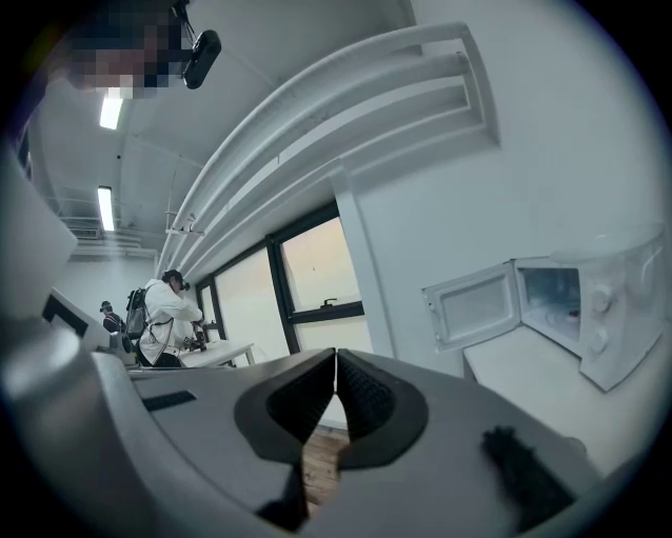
Q: What's the distance from my viewpoint to pixel (x=315, y=323) (cm)? Answer in a sentence.
A: Pixel (x=315, y=323) lies at roughly 138 centimeters from the camera.
Q: Give me the direct distance from pixel (x=276, y=196) to pixel (x=315, y=323). Measure in cm. Answer in a sentence.
A: As the crow flies, pixel (x=276, y=196) to pixel (x=315, y=323) is 114 centimeters.
Q: Nearer to camera: pixel (x=291, y=182), or pixel (x=472, y=224)? Answer in a sentence.
A: When pixel (x=291, y=182) and pixel (x=472, y=224) are compared by distance to the camera, the closer is pixel (x=472, y=224).
Q: For this image, determine the depth of pixel (x=331, y=315). Measure in cm. Answer in a sentence.
A: From where the picture was taken, pixel (x=331, y=315) is about 126 centimeters away.
